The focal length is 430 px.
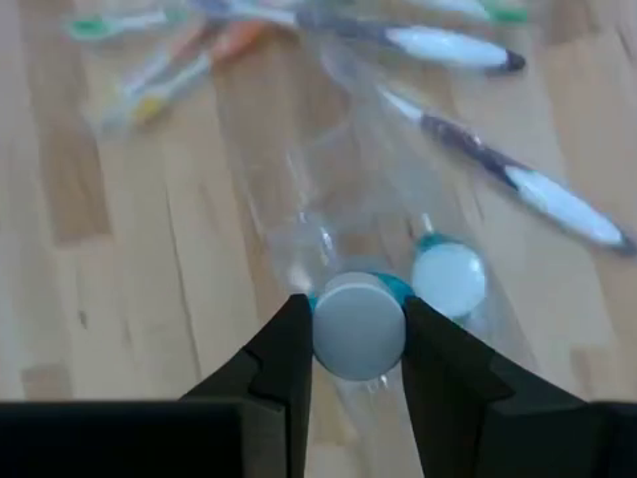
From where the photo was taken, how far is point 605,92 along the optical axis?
0.210 metres

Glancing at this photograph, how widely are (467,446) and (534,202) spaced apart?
0.562 ft

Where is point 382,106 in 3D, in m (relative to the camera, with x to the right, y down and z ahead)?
(0.035, -0.072, 0.234)

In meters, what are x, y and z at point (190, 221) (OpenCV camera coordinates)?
(-0.078, -0.011, 0.261)

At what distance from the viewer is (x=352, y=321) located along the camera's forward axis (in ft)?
0.315

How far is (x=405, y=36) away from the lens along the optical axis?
0.724 ft

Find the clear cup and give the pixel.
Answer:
[328,227]

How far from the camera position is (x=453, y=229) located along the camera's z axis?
0.224 m

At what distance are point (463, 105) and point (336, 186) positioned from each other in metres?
0.079

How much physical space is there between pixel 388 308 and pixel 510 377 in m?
0.033

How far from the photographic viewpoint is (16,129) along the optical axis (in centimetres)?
29.7

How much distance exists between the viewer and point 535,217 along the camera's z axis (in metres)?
0.215

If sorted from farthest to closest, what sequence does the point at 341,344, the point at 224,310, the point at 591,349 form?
the point at 224,310 → the point at 591,349 → the point at 341,344

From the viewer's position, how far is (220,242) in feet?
0.838

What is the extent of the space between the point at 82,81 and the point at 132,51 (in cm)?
4.2

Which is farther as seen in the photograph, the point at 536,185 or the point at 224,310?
the point at 224,310

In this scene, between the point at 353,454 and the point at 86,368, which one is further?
the point at 86,368

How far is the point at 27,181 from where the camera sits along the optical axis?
0.959ft
